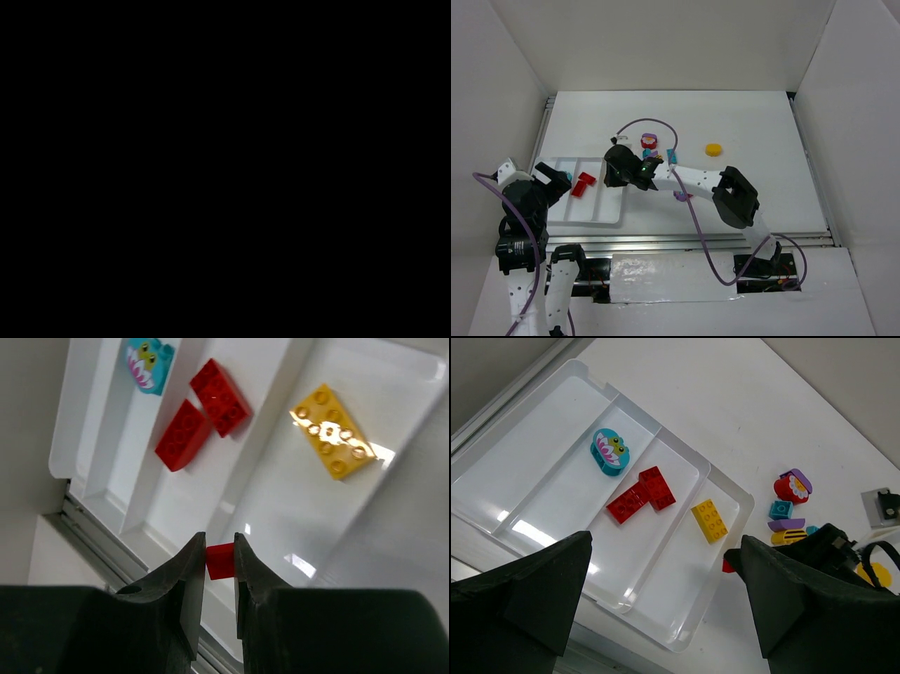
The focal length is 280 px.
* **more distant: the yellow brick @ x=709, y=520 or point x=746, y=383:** point x=746, y=383
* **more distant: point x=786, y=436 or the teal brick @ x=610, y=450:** point x=786, y=436
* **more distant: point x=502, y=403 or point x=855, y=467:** point x=855, y=467
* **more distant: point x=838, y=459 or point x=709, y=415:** point x=838, y=459
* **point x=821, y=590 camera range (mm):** 71
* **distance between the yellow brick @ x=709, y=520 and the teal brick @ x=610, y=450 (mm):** 184
